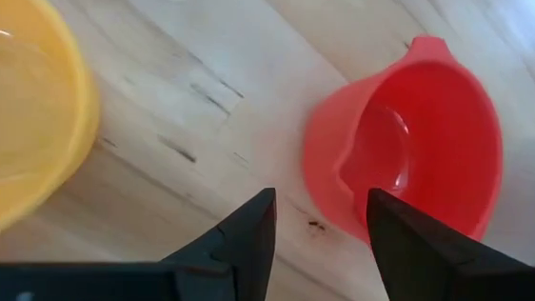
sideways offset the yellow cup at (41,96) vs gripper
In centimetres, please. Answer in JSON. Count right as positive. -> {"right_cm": -10.4}
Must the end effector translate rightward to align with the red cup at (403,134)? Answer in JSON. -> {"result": true}
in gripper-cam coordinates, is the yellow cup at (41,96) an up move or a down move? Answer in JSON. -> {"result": "up"}
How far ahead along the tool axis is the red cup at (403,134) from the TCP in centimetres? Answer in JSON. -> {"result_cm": 7.1}
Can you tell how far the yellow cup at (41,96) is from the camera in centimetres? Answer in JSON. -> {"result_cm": 11.3}
